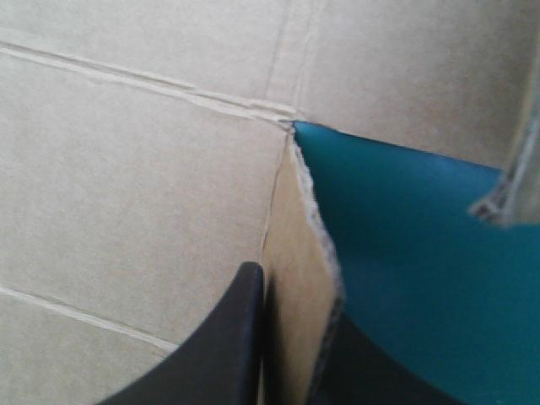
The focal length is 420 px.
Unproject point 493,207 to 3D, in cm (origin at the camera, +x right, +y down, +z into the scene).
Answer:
(7.1, 0.8, 13.2)

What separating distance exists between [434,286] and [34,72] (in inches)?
6.43

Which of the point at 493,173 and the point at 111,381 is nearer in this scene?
the point at 493,173

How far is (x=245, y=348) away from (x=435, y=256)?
0.09 metres

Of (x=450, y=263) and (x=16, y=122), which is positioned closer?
(x=450, y=263)

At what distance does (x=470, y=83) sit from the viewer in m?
0.13

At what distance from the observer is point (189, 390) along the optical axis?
2.44 inches

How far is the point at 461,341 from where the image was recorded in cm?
14.6

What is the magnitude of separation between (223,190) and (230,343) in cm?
7.8

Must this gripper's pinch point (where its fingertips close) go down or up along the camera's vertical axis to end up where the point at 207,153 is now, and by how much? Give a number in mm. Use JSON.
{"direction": "up", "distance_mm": 43}

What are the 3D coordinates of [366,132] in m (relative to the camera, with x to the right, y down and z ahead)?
(0.032, -0.017, 0.136)

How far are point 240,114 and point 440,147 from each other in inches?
2.62

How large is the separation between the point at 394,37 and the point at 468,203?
58mm

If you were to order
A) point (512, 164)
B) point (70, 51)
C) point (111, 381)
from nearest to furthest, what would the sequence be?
point (512, 164)
point (70, 51)
point (111, 381)

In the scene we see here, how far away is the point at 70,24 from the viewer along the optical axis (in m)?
0.15

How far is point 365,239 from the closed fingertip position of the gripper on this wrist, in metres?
0.04

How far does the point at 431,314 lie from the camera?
0.479ft

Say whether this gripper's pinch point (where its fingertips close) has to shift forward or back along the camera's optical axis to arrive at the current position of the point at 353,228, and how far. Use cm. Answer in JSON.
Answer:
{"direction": "forward", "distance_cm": 2.1}

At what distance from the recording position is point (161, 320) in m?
0.17

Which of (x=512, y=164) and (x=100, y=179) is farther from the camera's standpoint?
(x=100, y=179)

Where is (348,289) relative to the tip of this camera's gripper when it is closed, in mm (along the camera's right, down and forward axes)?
(27, 6, 27)

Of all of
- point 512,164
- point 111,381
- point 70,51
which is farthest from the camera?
point 111,381

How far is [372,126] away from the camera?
136mm

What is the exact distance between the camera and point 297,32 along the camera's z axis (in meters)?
0.13

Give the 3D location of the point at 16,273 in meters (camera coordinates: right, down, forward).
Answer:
(-0.108, 0.039, 0.180)

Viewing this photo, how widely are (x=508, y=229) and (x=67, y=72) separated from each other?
16.1 centimetres

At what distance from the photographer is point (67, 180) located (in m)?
0.16
